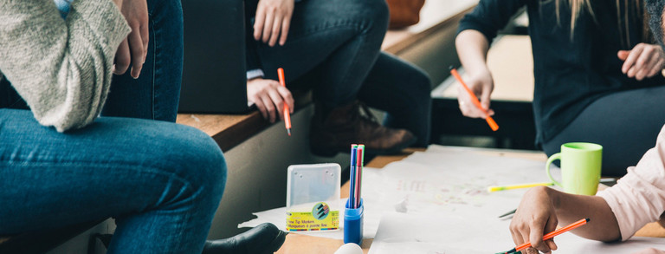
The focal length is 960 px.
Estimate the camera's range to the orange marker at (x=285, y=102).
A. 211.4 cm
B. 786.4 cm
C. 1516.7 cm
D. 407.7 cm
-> A. 211.4 cm
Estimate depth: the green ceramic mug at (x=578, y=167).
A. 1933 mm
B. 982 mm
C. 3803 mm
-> A. 1933 mm
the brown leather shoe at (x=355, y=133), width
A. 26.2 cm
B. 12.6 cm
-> B. 12.6 cm
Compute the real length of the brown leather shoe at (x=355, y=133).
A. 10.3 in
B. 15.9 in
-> A. 10.3 in
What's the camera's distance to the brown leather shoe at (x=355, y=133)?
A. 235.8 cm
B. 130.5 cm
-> A. 235.8 cm
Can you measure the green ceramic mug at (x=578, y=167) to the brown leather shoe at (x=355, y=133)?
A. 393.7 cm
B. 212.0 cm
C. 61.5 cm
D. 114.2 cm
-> C. 61.5 cm
